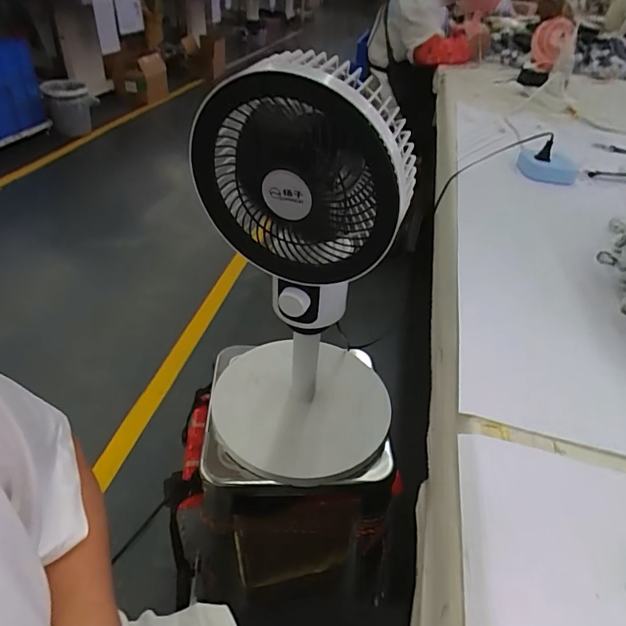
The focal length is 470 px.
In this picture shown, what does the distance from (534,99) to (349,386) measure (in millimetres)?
909

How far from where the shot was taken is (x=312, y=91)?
0.406m

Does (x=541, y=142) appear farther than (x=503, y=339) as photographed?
No

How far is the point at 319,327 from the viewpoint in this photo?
58.9 centimetres

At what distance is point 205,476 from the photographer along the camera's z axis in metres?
0.660

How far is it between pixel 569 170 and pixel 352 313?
33.74 inches

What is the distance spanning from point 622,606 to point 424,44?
151.8 centimetres

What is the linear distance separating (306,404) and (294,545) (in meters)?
0.342

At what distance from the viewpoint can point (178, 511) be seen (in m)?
0.742

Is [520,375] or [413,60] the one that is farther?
[413,60]

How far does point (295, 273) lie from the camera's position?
20.06 inches

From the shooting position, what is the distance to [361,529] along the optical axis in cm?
73.4

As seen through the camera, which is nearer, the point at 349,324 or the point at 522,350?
the point at 522,350

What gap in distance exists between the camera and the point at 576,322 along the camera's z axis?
985 millimetres

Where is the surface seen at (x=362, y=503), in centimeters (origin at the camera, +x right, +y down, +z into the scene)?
(7.7, 29.4, 72.4)

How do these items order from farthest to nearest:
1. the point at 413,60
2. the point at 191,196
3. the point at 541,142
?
the point at 191,196
the point at 413,60
the point at 541,142

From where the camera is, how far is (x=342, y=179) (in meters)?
0.410

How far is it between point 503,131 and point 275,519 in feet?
3.029

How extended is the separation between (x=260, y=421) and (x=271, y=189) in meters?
0.390

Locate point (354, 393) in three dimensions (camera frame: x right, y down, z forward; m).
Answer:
(0.067, 0.129, 0.748)

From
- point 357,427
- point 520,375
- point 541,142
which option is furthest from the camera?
point 520,375

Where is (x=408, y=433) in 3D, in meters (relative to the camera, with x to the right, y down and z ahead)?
(0.219, 0.276, 1.072)

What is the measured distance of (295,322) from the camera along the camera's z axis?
1.915 ft
